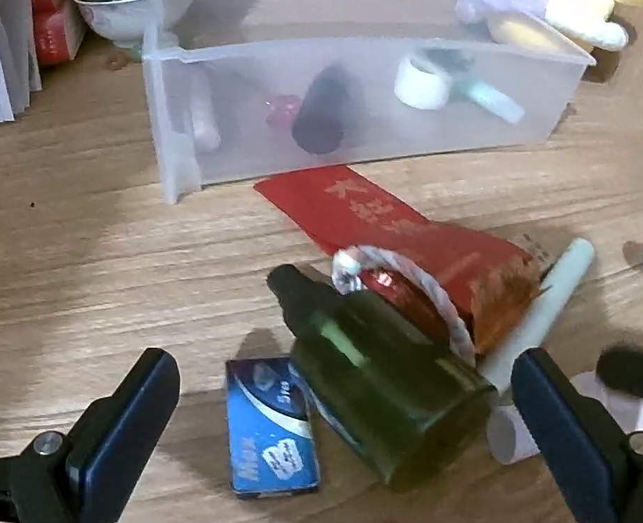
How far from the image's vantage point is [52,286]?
0.16 metres

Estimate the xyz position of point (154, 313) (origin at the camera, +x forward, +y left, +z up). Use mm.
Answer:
(163, 67, -21)

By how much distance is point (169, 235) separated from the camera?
187 mm

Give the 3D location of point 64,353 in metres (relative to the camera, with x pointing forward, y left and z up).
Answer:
(0.145, 0.101, -0.037)

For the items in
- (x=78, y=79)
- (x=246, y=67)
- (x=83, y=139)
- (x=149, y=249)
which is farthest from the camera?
(x=78, y=79)

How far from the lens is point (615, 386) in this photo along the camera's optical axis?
114 millimetres

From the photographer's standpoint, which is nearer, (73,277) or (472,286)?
(472,286)

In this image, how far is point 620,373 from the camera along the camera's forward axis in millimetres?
111

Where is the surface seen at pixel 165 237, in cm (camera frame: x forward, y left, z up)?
(18.6, 7.1, 1.0)

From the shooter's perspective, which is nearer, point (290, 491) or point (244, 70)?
point (290, 491)

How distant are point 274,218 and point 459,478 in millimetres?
136

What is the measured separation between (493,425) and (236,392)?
0.09 meters

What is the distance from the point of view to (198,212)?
0.20 metres

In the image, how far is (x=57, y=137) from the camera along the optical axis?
0.22m

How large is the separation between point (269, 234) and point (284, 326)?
0.156ft

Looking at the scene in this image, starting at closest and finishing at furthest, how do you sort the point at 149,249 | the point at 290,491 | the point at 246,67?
1. the point at 290,491
2. the point at 246,67
3. the point at 149,249

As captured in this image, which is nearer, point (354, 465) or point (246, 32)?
point (354, 465)

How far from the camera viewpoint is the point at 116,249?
0.586ft

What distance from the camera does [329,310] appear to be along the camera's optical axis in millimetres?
130

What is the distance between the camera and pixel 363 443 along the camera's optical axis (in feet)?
0.34

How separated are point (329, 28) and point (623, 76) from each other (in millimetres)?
319

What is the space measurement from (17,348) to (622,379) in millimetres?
223

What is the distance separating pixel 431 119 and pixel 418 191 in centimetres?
4.0
